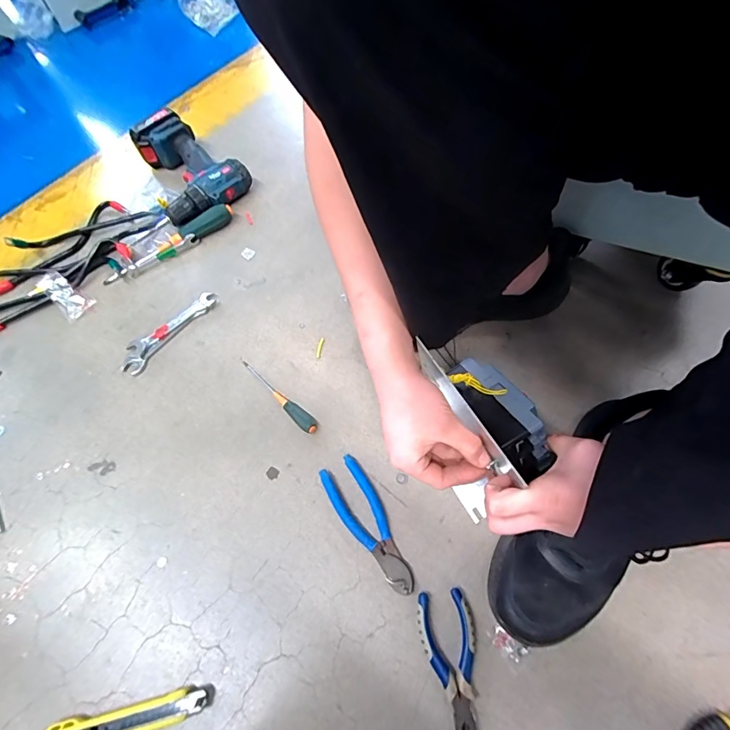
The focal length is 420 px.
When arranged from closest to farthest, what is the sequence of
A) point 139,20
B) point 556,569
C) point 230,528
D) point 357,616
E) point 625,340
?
point 556,569
point 357,616
point 230,528
point 625,340
point 139,20

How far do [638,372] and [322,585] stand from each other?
0.50 metres

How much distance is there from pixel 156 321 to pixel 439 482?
1.567 feet

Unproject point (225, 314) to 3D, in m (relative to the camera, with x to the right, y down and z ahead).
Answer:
(-0.208, -0.074, 0.639)

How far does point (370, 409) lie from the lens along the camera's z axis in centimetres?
55.7

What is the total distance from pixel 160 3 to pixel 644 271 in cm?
126.6

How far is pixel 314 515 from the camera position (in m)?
0.50

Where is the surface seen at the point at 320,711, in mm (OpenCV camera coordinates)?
(-43, 347, 412)

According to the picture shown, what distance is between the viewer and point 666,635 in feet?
1.37

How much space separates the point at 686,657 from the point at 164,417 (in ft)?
2.15

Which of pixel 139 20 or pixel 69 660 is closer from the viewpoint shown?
pixel 69 660

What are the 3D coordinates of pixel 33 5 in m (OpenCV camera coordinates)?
(-0.743, -0.808, 0.994)

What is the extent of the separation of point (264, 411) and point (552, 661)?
43.1 centimetres

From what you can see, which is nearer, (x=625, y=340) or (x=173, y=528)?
(x=173, y=528)

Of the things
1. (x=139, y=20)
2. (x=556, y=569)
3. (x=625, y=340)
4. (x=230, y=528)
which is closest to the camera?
(x=556, y=569)

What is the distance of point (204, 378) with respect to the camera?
59.4 cm

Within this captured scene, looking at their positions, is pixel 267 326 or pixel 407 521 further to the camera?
pixel 267 326

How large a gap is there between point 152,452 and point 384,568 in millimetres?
330

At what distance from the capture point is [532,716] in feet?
1.30

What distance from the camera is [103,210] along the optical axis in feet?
2.46

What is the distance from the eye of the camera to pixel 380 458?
0.53m

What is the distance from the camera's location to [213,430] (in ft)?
1.83

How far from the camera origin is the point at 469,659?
0.41 metres
